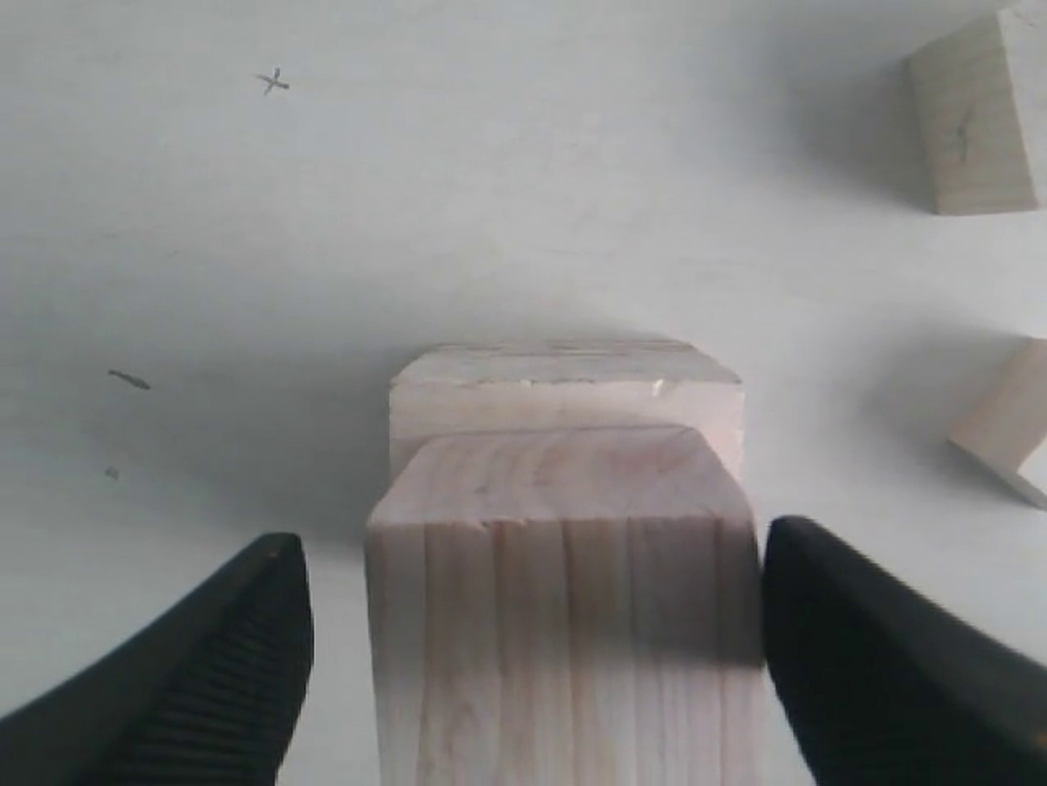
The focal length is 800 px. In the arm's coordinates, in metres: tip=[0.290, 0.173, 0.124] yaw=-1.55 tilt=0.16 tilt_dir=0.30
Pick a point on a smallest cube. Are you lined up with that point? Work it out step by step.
Smallest cube: at (1005, 429)
Going straight down, the gripper lands at: (531, 587)
Error right in the image: about 0.134 m
Error up in the image: about -0.006 m, ignoring height (the point only appears above the landing spot because of the viewpoint)
Image right, in the arm's axes = (cos(yaw), sin(yaw)) = (cos(-1.55), sin(-1.55)) = (0.021, -1.000)
Image up, in the arm's axes = (-sin(yaw), cos(yaw)) = (1.000, 0.021)
Move = error right * image right + error up * image up = 0.134 * (0.021, -1.000) + (-0.006) * (1.000, 0.021) = (-0.003, -0.134) m
New position = tip + move = (0.290, 0.173) + (-0.003, -0.134) = (0.287, 0.039) m
Length of the move = sqrt((-0.003)^2 + (-0.134)^2) = 0.134 m
Lined up (within 0.02 m)? 0.134 >= 0.02, so no
